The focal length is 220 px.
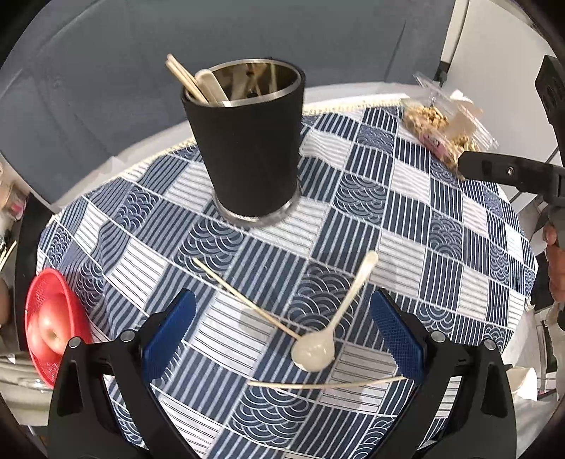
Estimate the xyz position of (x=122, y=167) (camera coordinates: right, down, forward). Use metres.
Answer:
(-0.275, -0.112, 0.286)

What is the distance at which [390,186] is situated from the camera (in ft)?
1.016

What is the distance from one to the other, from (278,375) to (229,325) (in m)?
0.085

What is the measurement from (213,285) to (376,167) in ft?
0.987

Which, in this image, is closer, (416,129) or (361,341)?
(361,341)

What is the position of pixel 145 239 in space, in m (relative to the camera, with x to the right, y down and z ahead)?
(-0.185, 0.009, 0.251)

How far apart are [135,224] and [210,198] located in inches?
4.72

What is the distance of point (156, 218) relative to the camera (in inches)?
10.31

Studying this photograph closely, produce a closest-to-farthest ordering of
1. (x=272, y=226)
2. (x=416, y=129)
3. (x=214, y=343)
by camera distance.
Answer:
(x=214, y=343) → (x=272, y=226) → (x=416, y=129)

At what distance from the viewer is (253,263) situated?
25.6cm

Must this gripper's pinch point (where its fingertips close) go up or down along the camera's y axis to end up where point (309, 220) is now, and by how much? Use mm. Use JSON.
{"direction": "up", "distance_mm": 50}

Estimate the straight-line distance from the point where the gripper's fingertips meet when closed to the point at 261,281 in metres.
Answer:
0.124

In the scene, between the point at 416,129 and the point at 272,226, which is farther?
the point at 416,129

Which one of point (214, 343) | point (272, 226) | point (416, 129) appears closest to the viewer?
point (214, 343)

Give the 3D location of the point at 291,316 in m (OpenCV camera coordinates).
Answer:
(0.012, 0.099, 0.240)

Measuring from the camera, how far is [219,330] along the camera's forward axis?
0.227 m

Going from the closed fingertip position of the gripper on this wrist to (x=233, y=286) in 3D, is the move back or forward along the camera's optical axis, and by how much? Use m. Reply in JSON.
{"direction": "forward", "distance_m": 0.115}

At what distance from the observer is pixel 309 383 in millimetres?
212

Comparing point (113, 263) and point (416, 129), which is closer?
point (113, 263)

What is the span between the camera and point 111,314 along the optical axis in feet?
0.696

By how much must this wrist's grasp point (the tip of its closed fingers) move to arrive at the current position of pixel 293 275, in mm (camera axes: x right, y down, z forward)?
(15, 17, 125)

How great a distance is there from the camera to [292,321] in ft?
0.780

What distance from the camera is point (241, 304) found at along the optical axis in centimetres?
23.9

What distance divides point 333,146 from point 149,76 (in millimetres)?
313

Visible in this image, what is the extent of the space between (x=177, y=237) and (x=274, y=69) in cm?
22.5

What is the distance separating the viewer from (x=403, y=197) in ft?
0.999

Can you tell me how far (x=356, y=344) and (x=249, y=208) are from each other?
0.683 feet
